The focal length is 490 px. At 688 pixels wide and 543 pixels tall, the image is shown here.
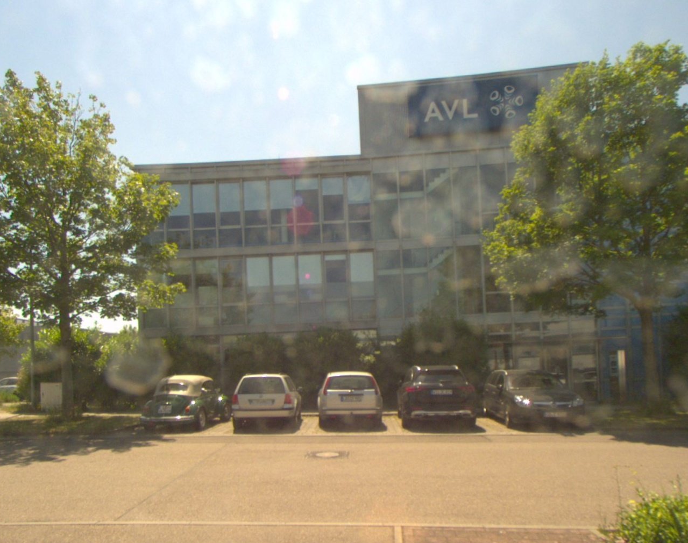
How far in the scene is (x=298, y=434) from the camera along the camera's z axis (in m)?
12.0

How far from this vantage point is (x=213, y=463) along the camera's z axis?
857 centimetres

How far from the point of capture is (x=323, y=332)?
1889cm

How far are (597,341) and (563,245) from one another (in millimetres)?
10174

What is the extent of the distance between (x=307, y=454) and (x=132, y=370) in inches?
445

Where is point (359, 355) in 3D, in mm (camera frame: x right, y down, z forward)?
(599, 3199, 18633)

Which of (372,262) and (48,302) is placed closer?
(48,302)

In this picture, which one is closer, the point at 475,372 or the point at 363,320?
the point at 475,372

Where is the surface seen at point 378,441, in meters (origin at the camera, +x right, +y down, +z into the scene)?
(0.82, 3.93, 10.91)

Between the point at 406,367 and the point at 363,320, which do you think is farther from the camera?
the point at 363,320

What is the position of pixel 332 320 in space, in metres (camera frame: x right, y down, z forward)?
(-0.55, 2.25, 22.61)

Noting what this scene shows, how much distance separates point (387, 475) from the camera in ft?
24.7

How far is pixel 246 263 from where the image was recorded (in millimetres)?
22944

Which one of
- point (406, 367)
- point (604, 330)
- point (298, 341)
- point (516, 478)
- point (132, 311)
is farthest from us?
point (604, 330)

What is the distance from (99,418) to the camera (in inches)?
618

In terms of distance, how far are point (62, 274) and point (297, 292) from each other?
10432 mm

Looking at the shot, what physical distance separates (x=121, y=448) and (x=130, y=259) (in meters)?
6.03

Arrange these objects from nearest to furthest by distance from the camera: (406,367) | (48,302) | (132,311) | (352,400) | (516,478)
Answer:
(516,478), (352,400), (48,302), (132,311), (406,367)

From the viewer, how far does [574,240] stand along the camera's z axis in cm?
1624

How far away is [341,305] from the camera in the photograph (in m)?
22.8

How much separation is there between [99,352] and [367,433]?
1210 cm

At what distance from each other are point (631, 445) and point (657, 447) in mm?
505

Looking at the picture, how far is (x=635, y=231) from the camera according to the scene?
41.6ft
